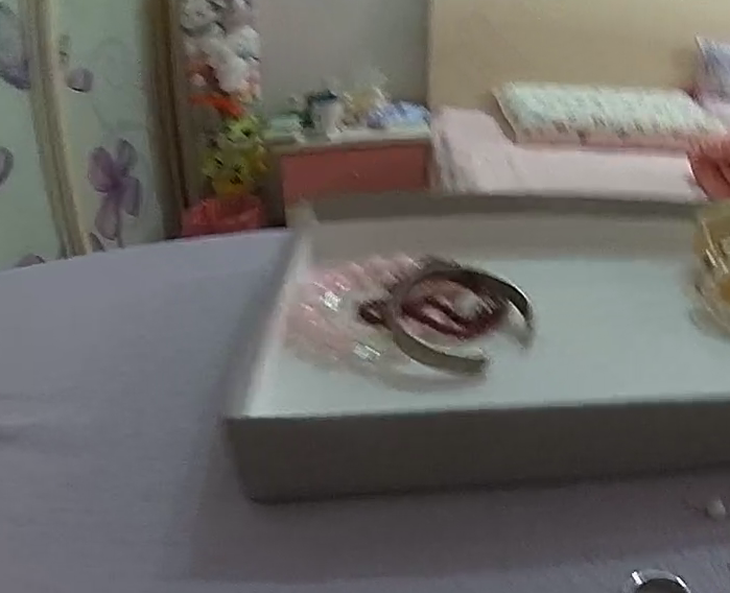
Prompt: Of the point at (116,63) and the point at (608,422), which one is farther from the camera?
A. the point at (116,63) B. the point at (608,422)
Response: A.

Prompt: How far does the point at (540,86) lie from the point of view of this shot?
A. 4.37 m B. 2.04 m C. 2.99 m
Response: B.

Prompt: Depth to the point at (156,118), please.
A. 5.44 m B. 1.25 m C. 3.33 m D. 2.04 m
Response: D.

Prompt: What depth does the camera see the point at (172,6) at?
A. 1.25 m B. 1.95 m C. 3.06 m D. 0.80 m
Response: B.

